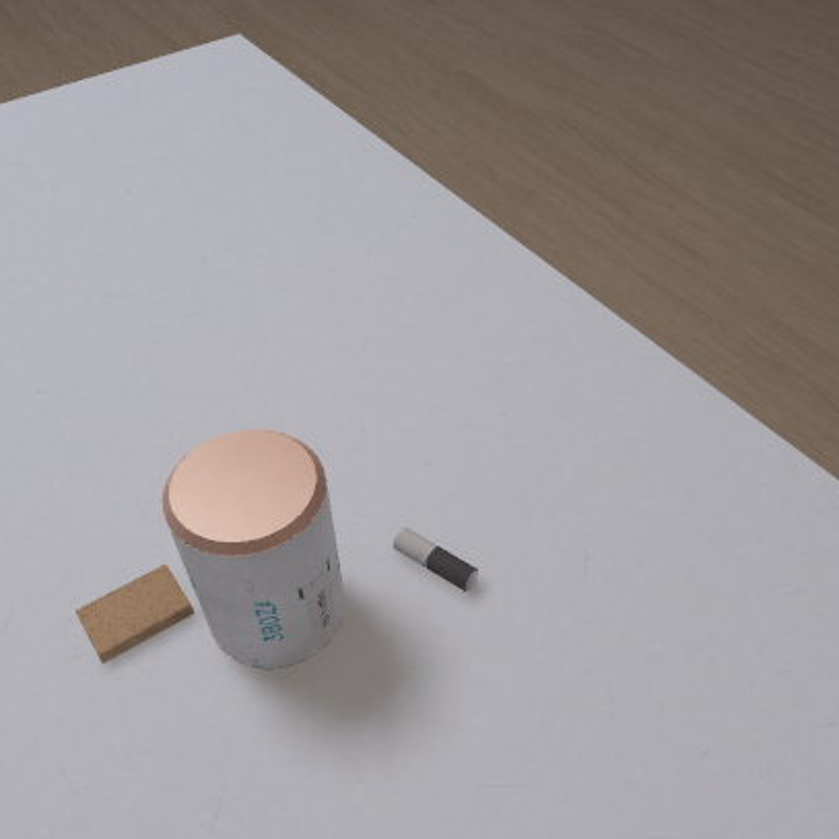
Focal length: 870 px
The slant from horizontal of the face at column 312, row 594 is 90 degrees.
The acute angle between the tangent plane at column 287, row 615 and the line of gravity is 0 degrees.
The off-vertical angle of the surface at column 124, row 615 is 90 degrees.
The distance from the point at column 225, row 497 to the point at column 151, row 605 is 11.7 cm.
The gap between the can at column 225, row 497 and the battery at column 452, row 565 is 3.6 cm.
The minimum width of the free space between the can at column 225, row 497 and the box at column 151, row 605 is 0.8 cm.
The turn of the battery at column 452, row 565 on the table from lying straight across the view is 37 degrees.
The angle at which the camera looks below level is 46 degrees.
